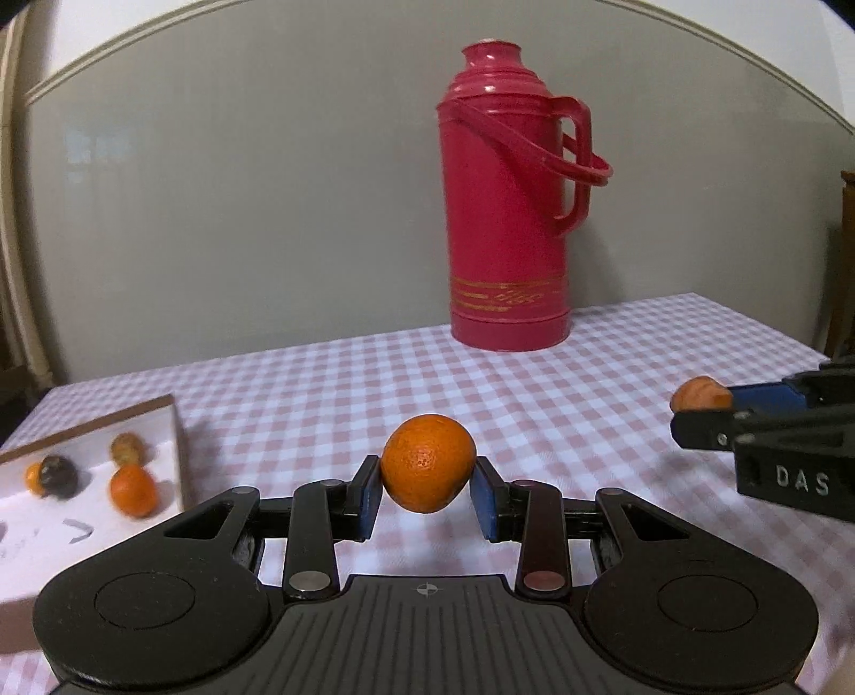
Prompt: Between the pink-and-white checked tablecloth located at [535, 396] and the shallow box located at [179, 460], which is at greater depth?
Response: I'd go with the pink-and-white checked tablecloth.

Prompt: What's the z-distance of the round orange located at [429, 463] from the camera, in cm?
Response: The camera is 13.2 cm from the round orange located at [429, 463].

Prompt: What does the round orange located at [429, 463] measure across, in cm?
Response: Around 3.6 cm across.

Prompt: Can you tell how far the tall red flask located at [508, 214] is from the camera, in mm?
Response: 384 mm from the camera.

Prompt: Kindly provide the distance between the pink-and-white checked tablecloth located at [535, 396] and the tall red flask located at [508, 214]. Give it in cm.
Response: It comes to 18.7 cm.

